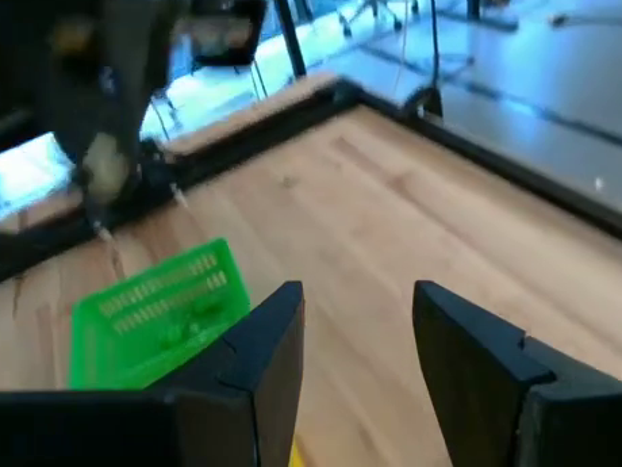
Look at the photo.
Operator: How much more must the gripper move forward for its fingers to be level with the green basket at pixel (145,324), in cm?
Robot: 27.1 cm
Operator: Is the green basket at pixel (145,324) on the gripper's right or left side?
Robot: left
